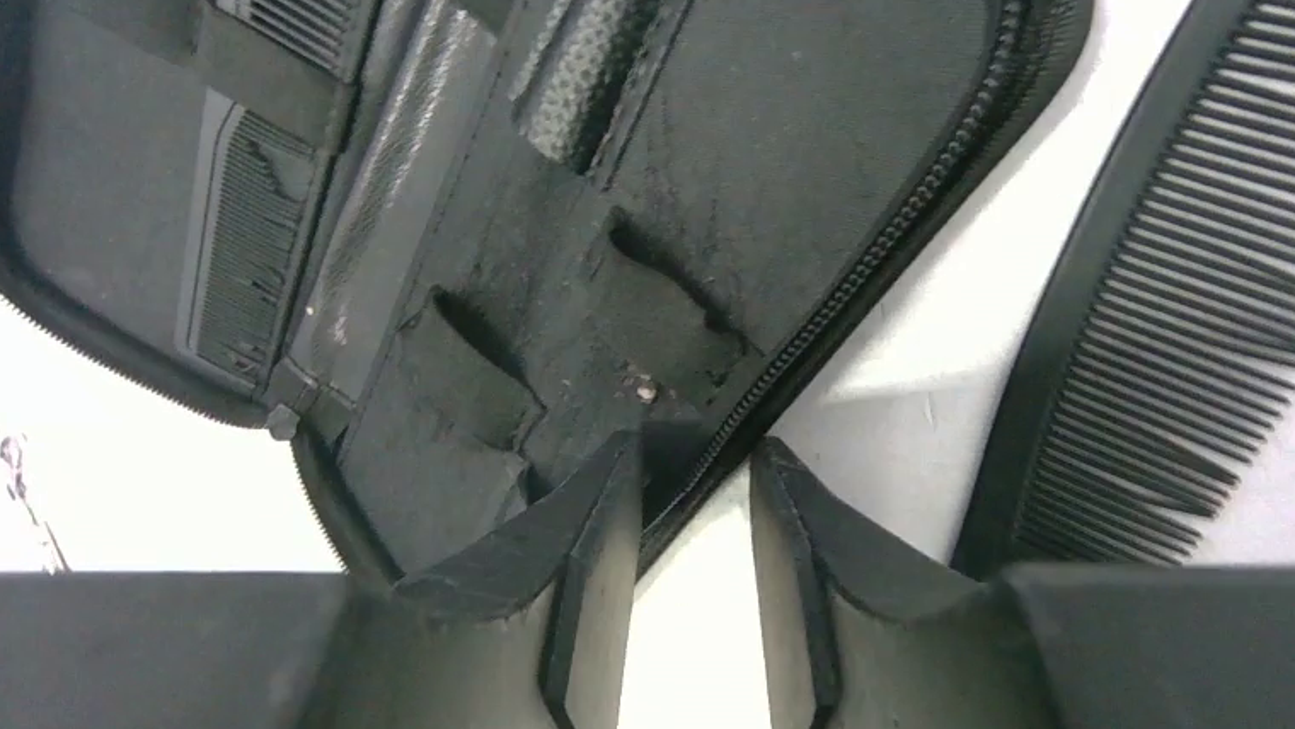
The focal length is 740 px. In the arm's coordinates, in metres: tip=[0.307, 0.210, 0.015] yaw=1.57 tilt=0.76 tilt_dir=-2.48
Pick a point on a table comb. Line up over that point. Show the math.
Table comb: pixel (1169, 290)
Where the gripper would land: (695, 447)
Error right in the image ≈ 0.076 m
Error up in the image ≈ 0.040 m
Image right, in the arm's axes = (cos(yaw), sin(yaw)) = (cos(1.57), sin(1.57)) = (0.001, 1.000)
Image up, in the arm's axes = (-sin(yaw), cos(yaw)) = (-1.000, 0.001)
Move = error right · image right + error up · image up = 0.076 · (0.001, 1.000) + 0.040 · (-1.000, 0.001) = (-0.040, 0.076) m
Target = tip + move = (0.307, 0.210) + (-0.040, 0.076) = (0.267, 0.286) m
Distance to move = √((-0.040)² + 0.076²) = 0.086 m
Lined up before moving (within 0.02 m)? 0.086 ≥ 0.02, so no
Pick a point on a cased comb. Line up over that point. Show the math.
Cased comb: pixel (249, 273)
Where the gripper would land: (695, 447)
Error right in the image ≈ -0.131 m
Error up in the image ≈ 0.024 m
Image right, in the arm's axes = (cos(yaw), sin(yaw)) = (cos(1.57), sin(1.57)) = (0.001, 1.000)
Image up, in the arm's axes = (-sin(yaw), cos(yaw)) = (-1.000, 0.001)
Move = error right · image right + error up · image up = -0.131 · (0.001, 1.000) + 0.024 · (-1.000, 0.001) = (-0.024, -0.131) m
Target = tip + move = (0.307, 0.210) + (-0.024, -0.131) = (0.283, 0.079) m
Distance to move = √((-0.024)² + (-0.131)²) = 0.133 m
Lined up before moving (within 0.02 m)? 0.133 ≥ 0.02, so no
